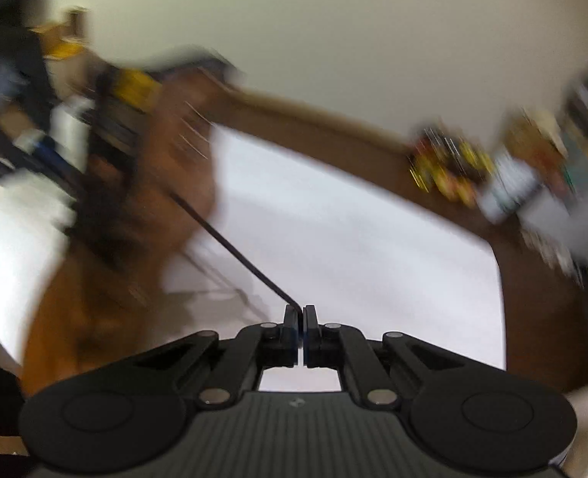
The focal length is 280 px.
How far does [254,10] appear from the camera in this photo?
4.002 ft

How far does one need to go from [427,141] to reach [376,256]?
1.62 metres

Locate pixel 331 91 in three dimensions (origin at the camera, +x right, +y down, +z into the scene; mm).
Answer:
(233, -948, 1624)

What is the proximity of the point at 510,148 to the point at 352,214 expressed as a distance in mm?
1763

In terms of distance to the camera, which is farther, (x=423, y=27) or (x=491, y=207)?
(x=491, y=207)

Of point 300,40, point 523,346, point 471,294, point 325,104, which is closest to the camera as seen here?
point 471,294

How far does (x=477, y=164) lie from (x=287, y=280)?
5.717 feet

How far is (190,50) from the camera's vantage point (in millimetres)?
1462

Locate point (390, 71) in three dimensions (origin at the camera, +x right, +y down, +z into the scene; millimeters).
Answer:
(577, -1020, 1424)

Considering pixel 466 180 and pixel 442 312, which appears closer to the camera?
pixel 442 312

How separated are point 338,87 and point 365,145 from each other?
16.37 inches

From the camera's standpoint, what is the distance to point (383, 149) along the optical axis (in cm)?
174.2

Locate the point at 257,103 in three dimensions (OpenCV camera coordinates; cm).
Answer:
(-24.8, -91.8, 175.1)

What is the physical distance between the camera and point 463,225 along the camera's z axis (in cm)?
150.6

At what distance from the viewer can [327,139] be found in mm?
1643

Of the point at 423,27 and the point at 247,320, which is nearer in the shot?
the point at 247,320

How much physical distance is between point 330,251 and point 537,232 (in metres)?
2.40

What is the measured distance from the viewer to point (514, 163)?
4.459 ft

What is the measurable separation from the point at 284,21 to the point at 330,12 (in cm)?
26.9

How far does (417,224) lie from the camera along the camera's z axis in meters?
0.34

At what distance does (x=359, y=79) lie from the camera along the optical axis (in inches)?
59.58

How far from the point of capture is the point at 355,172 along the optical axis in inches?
59.65

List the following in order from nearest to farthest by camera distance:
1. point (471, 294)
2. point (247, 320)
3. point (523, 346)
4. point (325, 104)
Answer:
1. point (247, 320)
2. point (471, 294)
3. point (523, 346)
4. point (325, 104)
